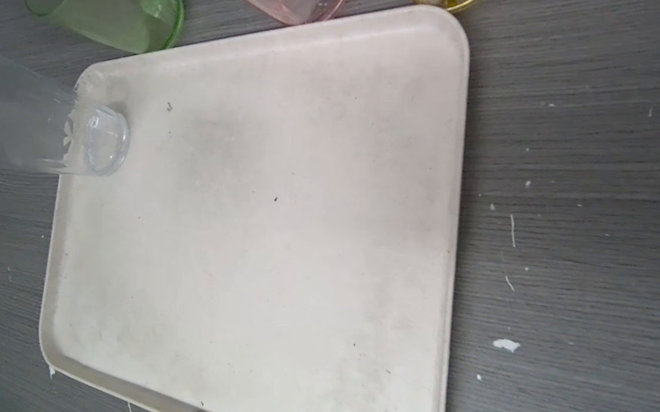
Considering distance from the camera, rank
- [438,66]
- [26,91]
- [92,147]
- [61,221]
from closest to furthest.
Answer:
[438,66], [26,91], [92,147], [61,221]

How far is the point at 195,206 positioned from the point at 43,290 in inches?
7.65

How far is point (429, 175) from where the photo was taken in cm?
23.2

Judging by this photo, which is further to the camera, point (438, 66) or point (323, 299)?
point (323, 299)

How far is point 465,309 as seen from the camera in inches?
8.51

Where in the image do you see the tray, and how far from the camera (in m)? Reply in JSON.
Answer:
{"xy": [268, 230], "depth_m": 0.282}

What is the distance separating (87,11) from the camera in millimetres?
292

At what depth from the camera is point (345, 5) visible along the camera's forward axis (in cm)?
27.5

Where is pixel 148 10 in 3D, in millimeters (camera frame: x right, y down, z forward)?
(-145, -146, 323)

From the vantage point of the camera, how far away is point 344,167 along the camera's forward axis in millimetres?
259

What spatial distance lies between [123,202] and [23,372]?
212mm

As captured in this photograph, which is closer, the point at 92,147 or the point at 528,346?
the point at 528,346

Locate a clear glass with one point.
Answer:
(5, 122)

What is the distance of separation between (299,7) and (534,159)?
0.553 ft

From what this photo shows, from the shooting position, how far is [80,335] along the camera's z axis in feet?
1.212

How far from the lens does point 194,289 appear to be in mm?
309

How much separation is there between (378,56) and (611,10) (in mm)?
129

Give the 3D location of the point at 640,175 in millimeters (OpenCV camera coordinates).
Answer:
(152, -14, 184)

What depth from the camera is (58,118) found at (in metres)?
0.310
